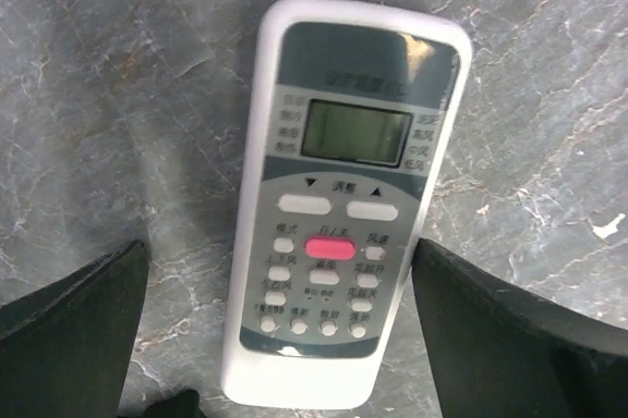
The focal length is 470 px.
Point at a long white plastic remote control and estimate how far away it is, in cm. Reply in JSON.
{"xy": [362, 64], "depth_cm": 11.5}
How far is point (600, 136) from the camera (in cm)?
14.5
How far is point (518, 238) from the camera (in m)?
0.159
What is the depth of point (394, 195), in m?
0.130
